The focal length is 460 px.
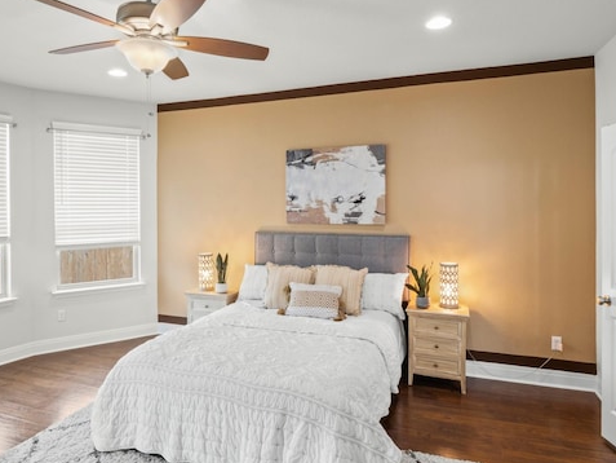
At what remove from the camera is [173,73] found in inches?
114

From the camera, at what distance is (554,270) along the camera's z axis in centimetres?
394

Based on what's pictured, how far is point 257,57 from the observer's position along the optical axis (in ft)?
8.35

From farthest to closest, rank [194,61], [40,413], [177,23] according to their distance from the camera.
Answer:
[194,61] → [40,413] → [177,23]

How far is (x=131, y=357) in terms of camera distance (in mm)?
2721

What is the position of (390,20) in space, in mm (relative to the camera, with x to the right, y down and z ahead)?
(528, -1363, 3027)

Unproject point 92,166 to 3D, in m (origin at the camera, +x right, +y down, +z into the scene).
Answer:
(-2.37, -0.71, 4.94)

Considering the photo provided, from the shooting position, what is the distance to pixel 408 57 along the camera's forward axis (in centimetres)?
377

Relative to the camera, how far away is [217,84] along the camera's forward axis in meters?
4.49

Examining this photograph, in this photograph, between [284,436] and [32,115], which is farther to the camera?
[32,115]

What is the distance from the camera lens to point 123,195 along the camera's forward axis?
16.8 feet

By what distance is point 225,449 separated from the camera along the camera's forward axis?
239 centimetres

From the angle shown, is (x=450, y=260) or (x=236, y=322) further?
(x=450, y=260)

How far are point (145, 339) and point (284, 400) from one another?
3.31 m

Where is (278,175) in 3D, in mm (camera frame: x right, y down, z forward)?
(-318, -586, 4805)

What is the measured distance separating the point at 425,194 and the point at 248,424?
2749 mm

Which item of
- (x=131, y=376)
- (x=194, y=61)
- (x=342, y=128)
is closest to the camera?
(x=131, y=376)

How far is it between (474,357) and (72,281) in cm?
415

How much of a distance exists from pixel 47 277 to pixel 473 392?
4259mm

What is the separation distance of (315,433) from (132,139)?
4.14m

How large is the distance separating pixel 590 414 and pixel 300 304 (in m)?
2.25

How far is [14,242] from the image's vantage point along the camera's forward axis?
14.5 feet
